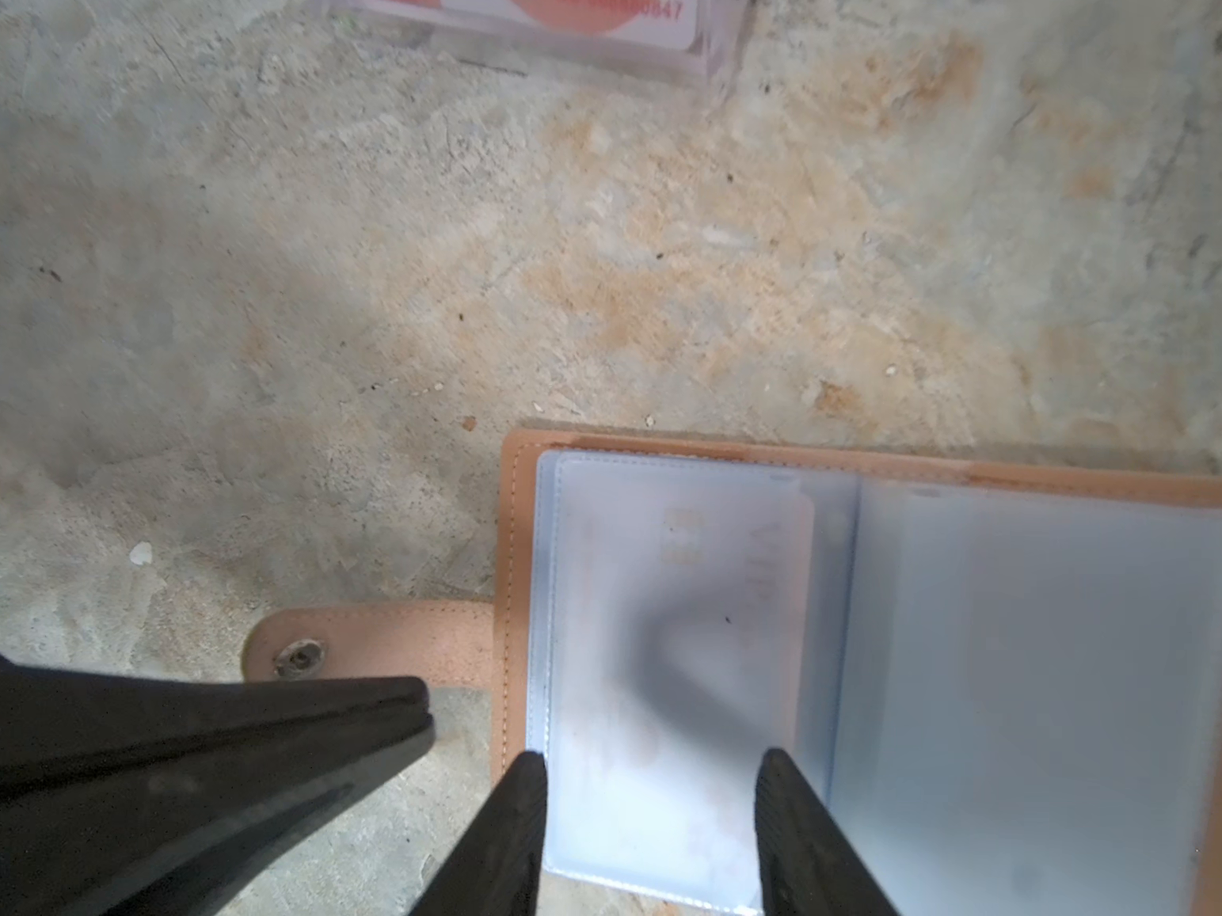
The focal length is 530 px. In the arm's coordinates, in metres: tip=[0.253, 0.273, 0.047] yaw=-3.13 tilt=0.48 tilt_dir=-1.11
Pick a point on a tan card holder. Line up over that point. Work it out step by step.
Tan card holder: pixel (455, 644)
Spot straight below the gripper: (677, 699)
Gap right in the image ~ -0.061 m
Gap up in the image ~ 0.006 m
Image right, in the arm's axes = (cos(yaw), sin(yaw)) = (cos(-3.13), sin(-3.13)) = (-1.000, -0.012)
Image up, in the arm's axes = (-sin(yaw), cos(yaw)) = (0.012, -1.000)
Move = gap right * image right + gap up * image up = -0.061 * (-1.000, -0.012) + 0.006 * (0.012, -1.000) = (0.061, -0.005) m
Goal = tip + move = (0.253, 0.273) + (0.061, -0.005) = (0.314, 0.268) m
Distance to move = sqrt(0.061**2 + (-0.005)**2) = 0.061 m
Lined up to begin with (within 0.02 m)? 0.061 >= 0.02, so no
